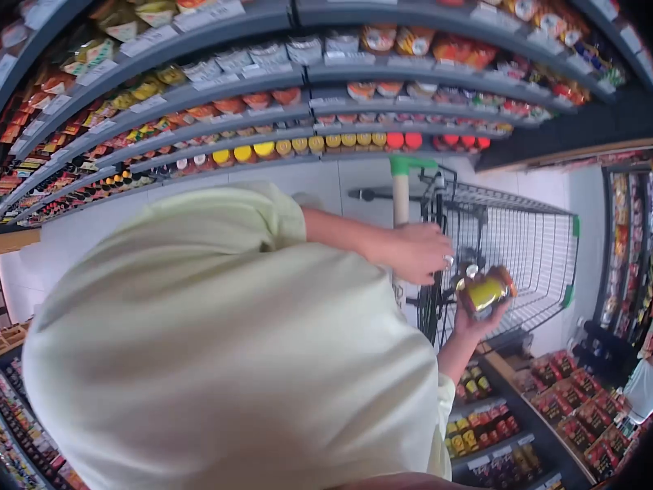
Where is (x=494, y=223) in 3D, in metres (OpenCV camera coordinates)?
(0.687, -0.082, 0.860)

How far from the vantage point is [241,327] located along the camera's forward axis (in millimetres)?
113

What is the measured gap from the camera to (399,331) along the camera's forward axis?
227mm

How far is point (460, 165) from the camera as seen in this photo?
1.238 metres

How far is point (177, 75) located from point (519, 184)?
1771 mm

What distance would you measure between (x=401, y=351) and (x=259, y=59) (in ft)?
1.704

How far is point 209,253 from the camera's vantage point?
13.6cm

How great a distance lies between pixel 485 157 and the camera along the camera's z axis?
3.788 feet

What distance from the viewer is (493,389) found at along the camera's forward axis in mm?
955

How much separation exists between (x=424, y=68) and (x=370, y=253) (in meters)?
0.429

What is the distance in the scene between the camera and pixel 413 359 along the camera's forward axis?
0.217 meters

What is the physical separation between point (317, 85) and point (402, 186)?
44.8 cm

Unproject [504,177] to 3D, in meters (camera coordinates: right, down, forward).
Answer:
(1.087, -0.398, 1.210)

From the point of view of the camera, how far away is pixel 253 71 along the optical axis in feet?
1.306

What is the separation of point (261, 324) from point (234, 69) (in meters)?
0.487

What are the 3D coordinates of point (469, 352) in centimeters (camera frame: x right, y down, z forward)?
(26.9, 20.2, 38.7)

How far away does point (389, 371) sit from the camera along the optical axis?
184 mm
